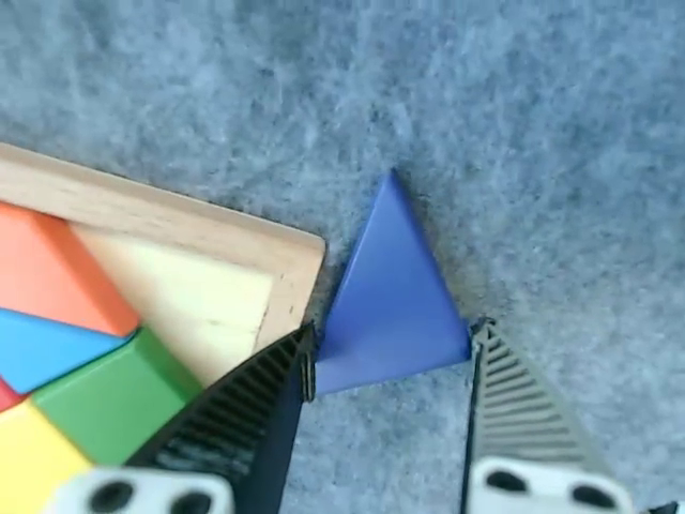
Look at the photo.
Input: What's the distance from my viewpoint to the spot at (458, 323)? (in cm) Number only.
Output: 11.4
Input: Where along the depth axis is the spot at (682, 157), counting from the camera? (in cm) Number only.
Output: 10.4
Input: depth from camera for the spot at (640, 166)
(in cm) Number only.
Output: 10.5
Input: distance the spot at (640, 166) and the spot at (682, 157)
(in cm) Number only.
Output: 0.9
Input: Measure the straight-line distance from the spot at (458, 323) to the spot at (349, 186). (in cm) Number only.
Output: 4.1
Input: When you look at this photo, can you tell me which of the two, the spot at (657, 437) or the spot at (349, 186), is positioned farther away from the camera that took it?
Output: spot at (657, 437)
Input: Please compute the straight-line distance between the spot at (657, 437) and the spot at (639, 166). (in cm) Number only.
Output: 8.3
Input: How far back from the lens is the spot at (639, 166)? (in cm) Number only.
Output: 10.5
